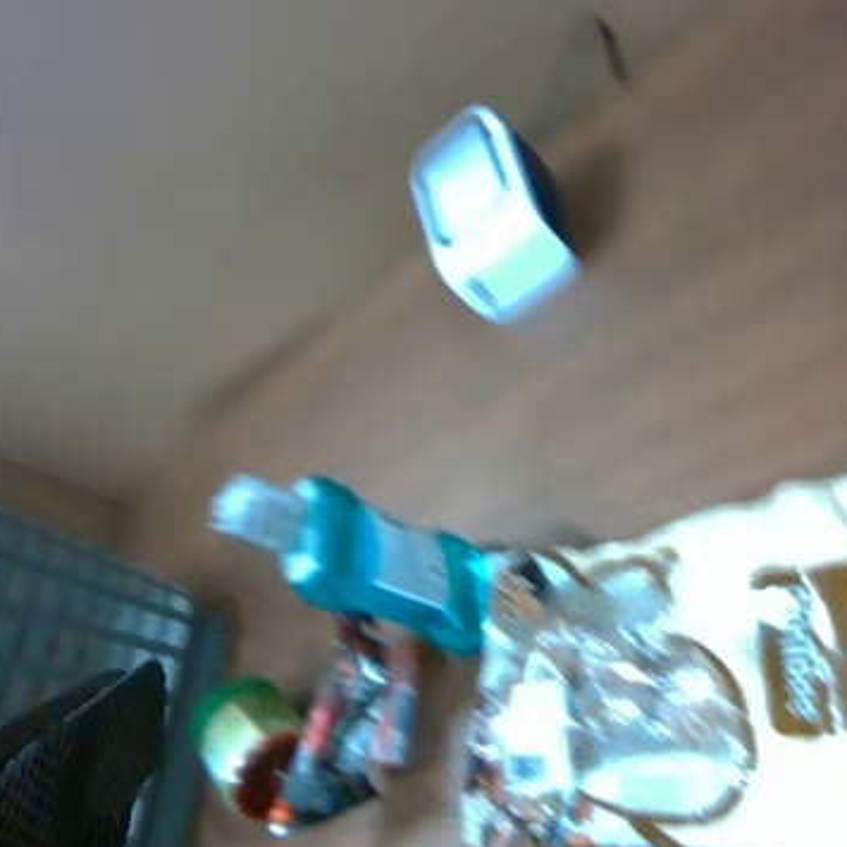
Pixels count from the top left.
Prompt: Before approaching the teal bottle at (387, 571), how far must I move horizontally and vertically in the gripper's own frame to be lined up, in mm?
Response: You'd move 68 mm to the left and 173 mm down.

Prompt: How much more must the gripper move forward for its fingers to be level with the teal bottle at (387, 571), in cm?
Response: Roughly 27.6 cm.

